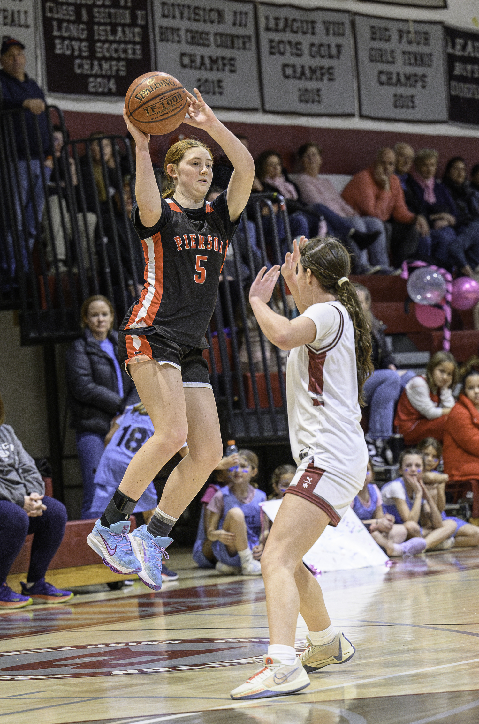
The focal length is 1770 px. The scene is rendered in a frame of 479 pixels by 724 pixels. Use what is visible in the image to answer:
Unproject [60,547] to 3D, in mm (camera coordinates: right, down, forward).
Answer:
(-1184, 1230, 11681)

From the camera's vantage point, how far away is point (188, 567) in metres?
13.6

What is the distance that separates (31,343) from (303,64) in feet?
27.1

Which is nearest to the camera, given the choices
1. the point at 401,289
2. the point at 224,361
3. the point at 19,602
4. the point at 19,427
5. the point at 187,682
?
the point at 187,682

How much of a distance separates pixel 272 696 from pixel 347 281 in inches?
63.4

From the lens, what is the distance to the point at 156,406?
6630mm

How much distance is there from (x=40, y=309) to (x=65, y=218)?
2.94ft

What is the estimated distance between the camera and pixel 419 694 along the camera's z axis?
198 inches

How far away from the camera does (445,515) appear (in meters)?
14.5

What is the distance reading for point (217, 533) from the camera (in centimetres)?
1231

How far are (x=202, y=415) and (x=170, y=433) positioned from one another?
0.32 metres

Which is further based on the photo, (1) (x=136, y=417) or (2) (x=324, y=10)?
(2) (x=324, y=10)

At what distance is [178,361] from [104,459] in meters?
5.29

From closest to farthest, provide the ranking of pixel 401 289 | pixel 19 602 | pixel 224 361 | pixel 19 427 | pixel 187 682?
pixel 187 682
pixel 19 602
pixel 224 361
pixel 19 427
pixel 401 289

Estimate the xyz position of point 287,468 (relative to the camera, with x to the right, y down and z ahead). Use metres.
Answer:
(0.35, 0.78, 12.92)

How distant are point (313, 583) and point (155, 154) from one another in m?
12.7

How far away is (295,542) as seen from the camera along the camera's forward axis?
5582mm

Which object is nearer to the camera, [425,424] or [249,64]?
[425,424]

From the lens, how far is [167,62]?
18.9 meters

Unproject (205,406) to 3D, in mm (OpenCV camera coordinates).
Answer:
(-132, 174, 6925)

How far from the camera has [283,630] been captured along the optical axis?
5421mm

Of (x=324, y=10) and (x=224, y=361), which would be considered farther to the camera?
(x=324, y=10)

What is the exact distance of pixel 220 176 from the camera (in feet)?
54.2
